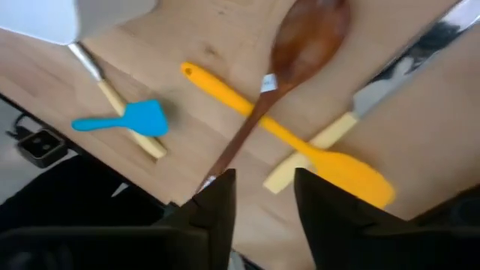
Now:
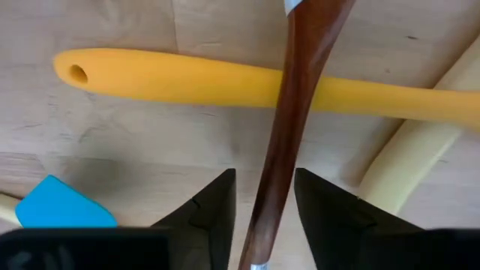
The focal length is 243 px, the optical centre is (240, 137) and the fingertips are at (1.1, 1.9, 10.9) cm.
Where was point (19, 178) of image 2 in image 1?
[132, 93]
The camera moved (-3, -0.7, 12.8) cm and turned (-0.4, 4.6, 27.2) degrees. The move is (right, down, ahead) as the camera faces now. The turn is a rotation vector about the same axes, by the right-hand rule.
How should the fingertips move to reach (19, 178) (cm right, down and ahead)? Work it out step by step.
Same point in image 1: (132, 93)
Lens distortion: small
With the camera's turn undone = (132, 93) rotated by (0.4, -4.6, -27.2) degrees = (99, 151)
Parallax in x = 99 - 19 = 80 px
Pixels from centre = 99 - 240 = -141 px
Depth = (focal length * move right - pixels from centre * move ahead) / parallax = (243 * (-3) - (-141) * 12.8) / 80 = (-729 - (-1804.8)) / 80 = 1075.8 / 80 = 13.4 cm
Right of the camera = (x - centre x) * depth / focal length = (19 - 240) * 13.4 / 243 = -12.2 cm
Down from the camera = (y - centre y) * depth / focal length = (178 - 137) * 13.4 / 243 = 2.3 cm
From the fingertips = (right, down, depth) - fingertips = (-12.2, 2.3, 13.4) - (1.1, 1.9, 10.9) = (-13.3, 0.4, 2.5) cm
Is that point where the fingertips would close? no
